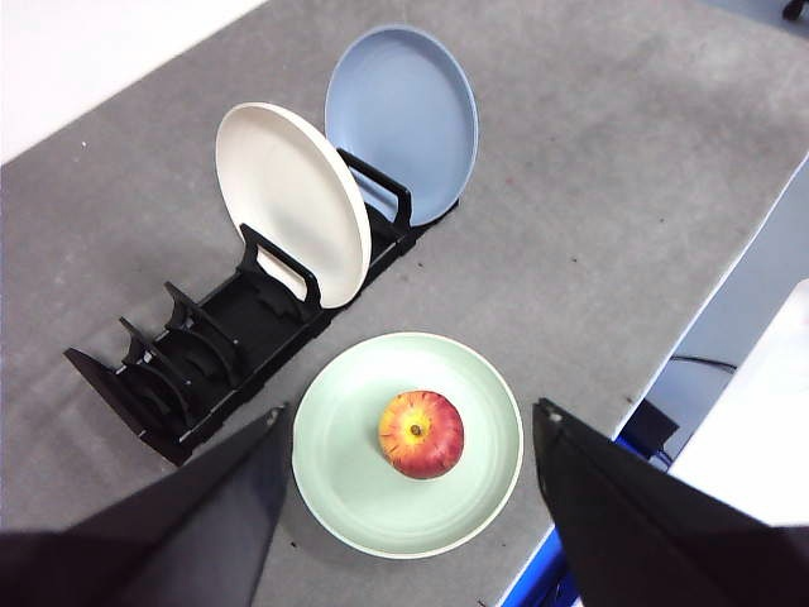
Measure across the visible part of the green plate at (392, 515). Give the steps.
True size ~ 19.7 cm
Opposite edges: (407, 333), (407, 558)
Apparent size = 558 - 333 = 225 px
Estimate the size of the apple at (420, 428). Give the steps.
True size ~ 6.9 cm
Opposite edges: (420, 391), (420, 478)
Apparent size = 478 - 391 = 87 px
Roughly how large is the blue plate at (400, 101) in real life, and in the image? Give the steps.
True size ~ 18.7 cm
Opposite edges: (346, 52), (468, 176)
Apparent size = sqrt((468 - 346)**2 + (176 - 52)**2) = 174 px
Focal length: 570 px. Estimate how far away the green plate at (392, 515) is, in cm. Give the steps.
Depth = focal length * true size / apparent size = 570 * 19.7 / 225 = 49.9 cm
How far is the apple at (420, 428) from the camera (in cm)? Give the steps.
Depth = focal length * true size / apparent size = 570 * 6.9 / 87 = 45.2 cm
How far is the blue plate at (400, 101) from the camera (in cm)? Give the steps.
Depth = focal length * true size / apparent size = 570 * 18.7 / 174 = 61.3 cm
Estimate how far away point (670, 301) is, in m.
0.586
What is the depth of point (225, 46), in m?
0.855
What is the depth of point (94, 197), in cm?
70.5
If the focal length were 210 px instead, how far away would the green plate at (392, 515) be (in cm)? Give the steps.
Depth = focal length * true size / apparent size = 210 * 19.7 / 225 = 18.4 cm
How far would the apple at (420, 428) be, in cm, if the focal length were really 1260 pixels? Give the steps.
Depth = focal length * true size / apparent size = 1260 * 6.9 / 87 = 99.9 cm
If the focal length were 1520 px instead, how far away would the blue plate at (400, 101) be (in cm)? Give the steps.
Depth = focal length * true size / apparent size = 1520 * 18.7 / 174 = 163.4 cm
